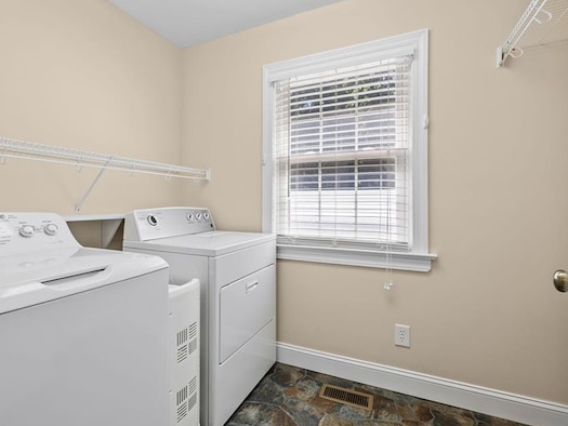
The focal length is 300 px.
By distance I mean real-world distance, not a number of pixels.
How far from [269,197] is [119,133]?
110 centimetres

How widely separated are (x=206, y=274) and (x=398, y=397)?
1.36 m

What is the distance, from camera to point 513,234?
167cm

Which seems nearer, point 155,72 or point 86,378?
point 86,378

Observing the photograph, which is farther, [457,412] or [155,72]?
[155,72]

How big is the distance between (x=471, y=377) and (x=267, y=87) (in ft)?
7.13

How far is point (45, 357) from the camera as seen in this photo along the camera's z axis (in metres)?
0.72

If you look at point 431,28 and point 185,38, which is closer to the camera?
point 431,28

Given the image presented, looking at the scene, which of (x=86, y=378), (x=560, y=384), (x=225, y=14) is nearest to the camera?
(x=86, y=378)

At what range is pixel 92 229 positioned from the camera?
5.87 feet

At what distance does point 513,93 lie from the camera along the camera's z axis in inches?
64.5

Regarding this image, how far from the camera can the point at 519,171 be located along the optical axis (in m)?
1.64

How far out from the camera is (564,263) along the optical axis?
5.24 feet

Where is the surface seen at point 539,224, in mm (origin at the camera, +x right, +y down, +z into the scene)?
(1264, 55, 1626)

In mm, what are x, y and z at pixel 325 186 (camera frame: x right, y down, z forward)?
(268, -180, 2077)

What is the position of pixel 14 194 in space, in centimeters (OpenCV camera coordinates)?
(-132, -9, 139)

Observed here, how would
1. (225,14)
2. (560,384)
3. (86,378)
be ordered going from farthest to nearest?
(225,14) > (560,384) > (86,378)

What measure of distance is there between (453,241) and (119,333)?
170 centimetres

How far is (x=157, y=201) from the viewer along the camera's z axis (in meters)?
2.24

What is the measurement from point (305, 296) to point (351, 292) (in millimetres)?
312

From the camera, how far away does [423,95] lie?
70.7 inches

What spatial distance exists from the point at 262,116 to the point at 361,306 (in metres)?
1.46

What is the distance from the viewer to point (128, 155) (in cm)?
201
